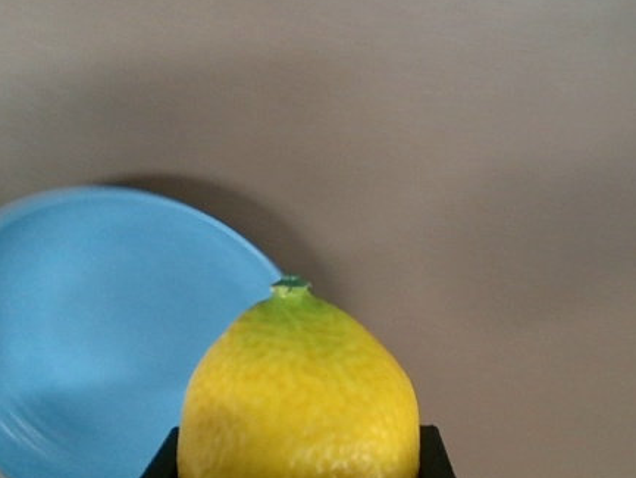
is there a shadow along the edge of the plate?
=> yes, there is
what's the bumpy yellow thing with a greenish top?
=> it's a lemon.
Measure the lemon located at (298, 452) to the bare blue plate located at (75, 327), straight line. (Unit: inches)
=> Close to 9.1 in.
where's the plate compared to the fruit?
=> the plate is next to the fruit, on its left and partly behind it.
